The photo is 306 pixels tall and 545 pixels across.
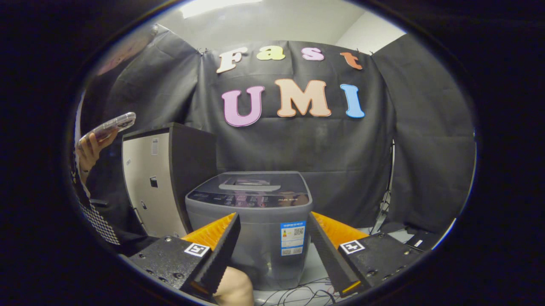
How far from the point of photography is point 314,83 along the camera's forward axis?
73.6cm

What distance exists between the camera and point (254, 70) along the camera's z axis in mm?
763

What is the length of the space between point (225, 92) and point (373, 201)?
4.425ft

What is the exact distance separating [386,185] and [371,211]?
0.243 metres

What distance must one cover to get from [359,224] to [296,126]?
92.3cm

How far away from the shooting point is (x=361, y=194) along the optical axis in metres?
0.776

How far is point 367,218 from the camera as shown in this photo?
789 mm

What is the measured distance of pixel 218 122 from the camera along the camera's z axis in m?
0.819

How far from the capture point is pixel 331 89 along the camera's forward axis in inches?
29.21

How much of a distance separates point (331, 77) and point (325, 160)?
651 mm

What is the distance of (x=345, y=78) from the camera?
0.728 m

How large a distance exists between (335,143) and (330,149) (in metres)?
0.055

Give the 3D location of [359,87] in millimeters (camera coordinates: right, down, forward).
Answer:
(577, -572, 726)

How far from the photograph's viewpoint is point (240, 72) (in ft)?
2.535

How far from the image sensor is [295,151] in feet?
2.573

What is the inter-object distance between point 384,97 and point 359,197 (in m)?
0.857

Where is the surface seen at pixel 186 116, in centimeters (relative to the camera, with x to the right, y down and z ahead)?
(-65.1, -35.1, 81.1)

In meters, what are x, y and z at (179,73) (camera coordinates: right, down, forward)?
(-0.728, -0.735, 0.647)
